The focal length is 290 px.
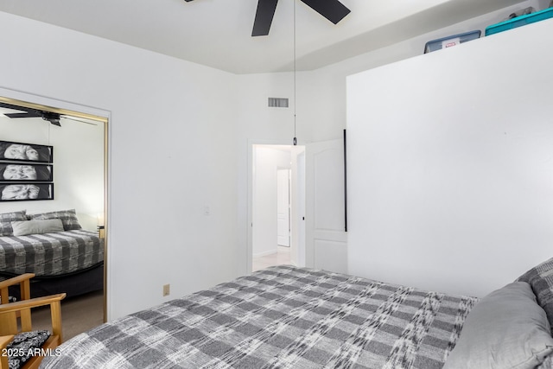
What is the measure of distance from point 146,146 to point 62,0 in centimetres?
134

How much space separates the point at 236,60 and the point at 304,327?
3.06m

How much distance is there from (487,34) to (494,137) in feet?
2.71

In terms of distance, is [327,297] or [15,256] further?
[15,256]

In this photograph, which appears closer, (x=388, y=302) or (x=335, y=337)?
(x=335, y=337)

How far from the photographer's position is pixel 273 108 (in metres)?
3.85

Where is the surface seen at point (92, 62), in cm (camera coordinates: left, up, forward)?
(172, 114, 268)

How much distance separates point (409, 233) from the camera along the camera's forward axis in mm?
2348

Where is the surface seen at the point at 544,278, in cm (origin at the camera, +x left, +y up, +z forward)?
(-108, -38, 114)

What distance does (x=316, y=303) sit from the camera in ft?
4.99

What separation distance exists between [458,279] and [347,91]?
6.06 feet

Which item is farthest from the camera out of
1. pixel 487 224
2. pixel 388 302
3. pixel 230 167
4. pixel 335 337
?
pixel 230 167

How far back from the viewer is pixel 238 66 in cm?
356

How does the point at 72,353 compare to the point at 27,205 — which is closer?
the point at 72,353

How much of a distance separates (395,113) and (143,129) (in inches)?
97.8

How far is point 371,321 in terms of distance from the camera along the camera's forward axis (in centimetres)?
131

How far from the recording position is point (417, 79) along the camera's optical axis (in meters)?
2.33

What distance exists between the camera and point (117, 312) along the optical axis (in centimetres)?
279

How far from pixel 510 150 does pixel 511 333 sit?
165 cm

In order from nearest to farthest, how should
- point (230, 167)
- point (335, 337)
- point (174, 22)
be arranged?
point (335, 337), point (174, 22), point (230, 167)

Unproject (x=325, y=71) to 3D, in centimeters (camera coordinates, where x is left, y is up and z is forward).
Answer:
(-63, 147, 371)

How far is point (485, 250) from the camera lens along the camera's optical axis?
6.66 ft

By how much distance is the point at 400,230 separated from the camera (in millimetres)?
2396
